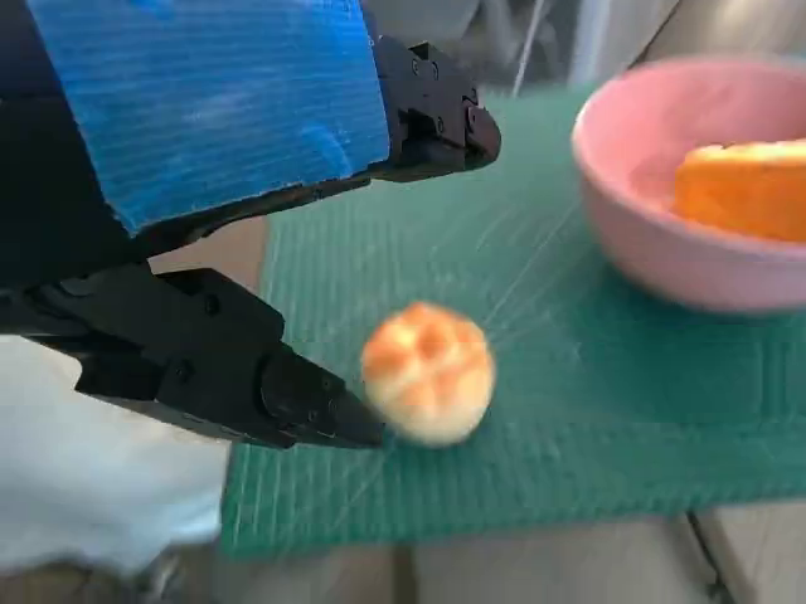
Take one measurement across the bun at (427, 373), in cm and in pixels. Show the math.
Real size ≈ 7.3 cm
Endpoints: (365, 342), (489, 404)
Size in pixels = √((489 - 365)² + (404 - 342)²) = 139 px
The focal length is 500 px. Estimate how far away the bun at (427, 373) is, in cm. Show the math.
Depth = focal length × real size / size in pixels = 500 × 7.3 / 139 = 26.3 cm
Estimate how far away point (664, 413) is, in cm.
28.0
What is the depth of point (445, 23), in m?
1.210
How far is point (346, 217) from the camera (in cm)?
41.6
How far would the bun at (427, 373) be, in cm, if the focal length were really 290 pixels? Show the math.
Depth = focal length × real size / size in pixels = 290 × 7.3 / 139 = 15.2 cm
